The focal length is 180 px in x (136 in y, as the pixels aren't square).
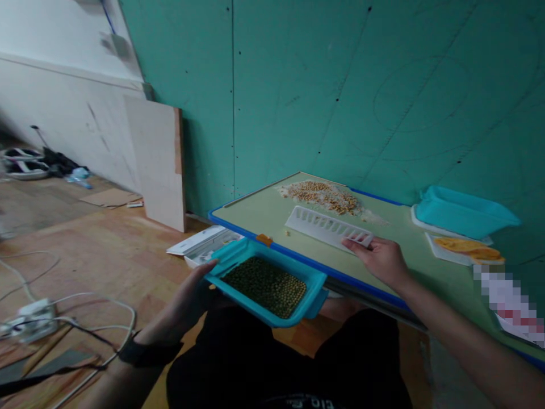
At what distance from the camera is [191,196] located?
1383 mm

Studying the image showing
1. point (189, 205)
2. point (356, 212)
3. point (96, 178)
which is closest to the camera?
point (356, 212)

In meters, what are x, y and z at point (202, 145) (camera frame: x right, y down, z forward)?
(-0.346, -0.399, 0.974)

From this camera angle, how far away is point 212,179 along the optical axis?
3.635ft

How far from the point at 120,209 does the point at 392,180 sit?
1858 millimetres

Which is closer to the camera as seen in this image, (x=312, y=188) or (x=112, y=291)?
(x=312, y=188)

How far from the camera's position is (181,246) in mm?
1158

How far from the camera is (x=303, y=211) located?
298 mm

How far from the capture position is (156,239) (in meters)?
1.30

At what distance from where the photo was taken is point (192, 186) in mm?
1278

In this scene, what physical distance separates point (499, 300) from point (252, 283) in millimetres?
475

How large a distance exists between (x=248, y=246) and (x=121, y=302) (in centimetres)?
96.7

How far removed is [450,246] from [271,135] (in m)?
0.74

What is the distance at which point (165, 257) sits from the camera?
1178 mm

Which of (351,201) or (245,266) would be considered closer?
(245,266)

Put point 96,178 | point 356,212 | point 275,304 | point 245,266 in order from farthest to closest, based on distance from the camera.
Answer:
point 96,178 > point 356,212 > point 245,266 > point 275,304

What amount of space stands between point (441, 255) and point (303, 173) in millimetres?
546

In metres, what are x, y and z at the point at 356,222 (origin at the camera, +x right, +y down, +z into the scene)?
(0.223, 0.063, 0.439)

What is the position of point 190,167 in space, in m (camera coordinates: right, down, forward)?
(-0.476, -0.294, 1.162)

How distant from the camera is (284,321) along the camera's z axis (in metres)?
0.25

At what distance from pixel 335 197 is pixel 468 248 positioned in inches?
14.27

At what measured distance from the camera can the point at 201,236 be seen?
3.993 feet

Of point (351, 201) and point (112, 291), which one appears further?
point (112, 291)
